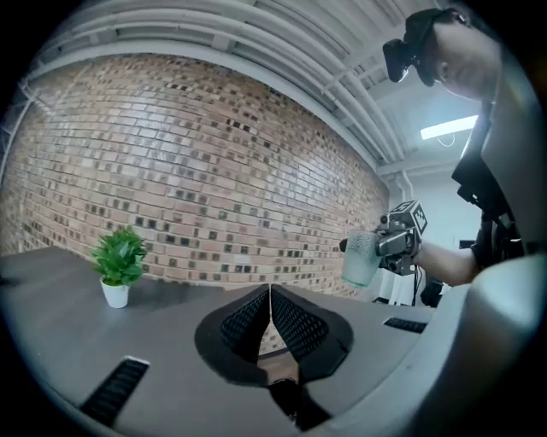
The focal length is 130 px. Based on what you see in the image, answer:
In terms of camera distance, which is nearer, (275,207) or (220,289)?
(220,289)

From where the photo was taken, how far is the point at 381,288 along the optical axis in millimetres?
1913

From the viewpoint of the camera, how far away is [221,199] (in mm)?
692

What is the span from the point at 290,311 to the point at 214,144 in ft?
2.78

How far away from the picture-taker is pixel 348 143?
1.36m

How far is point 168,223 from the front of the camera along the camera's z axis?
0.56 m

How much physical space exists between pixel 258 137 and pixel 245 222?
0.58 meters

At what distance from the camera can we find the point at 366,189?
153.6 centimetres

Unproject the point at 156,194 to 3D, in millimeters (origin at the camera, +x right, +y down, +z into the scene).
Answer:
(-588, -124, 530)

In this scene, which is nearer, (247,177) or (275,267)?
(247,177)

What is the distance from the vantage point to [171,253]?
56.3 cm

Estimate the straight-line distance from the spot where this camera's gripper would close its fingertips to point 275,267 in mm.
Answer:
789

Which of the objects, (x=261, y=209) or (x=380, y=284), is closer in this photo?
(x=261, y=209)

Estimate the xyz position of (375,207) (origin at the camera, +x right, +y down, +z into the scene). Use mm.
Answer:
(1624, -164, 1693)

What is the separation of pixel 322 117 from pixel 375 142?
915 mm

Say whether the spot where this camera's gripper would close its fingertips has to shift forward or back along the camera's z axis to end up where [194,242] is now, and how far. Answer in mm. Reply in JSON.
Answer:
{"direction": "forward", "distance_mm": 512}

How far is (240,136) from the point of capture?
74.0cm

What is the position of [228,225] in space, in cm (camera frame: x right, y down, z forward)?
(-24.2, 4.2, 70.9)

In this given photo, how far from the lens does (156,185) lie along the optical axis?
1.731 feet

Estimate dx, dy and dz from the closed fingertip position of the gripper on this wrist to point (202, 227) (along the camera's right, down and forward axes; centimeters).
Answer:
(-37.4, -0.4, 53.4)

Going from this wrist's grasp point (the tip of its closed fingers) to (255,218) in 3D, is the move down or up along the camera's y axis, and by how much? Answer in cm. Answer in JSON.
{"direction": "up", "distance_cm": 4.9}

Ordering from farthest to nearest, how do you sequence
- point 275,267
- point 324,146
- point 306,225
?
point 324,146 > point 306,225 > point 275,267

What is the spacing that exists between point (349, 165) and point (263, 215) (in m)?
1.28

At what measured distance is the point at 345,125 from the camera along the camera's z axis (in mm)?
1358

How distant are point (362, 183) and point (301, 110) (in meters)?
1.20

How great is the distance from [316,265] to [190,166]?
1.16m

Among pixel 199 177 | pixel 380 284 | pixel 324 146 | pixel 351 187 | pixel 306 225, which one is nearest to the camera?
pixel 199 177
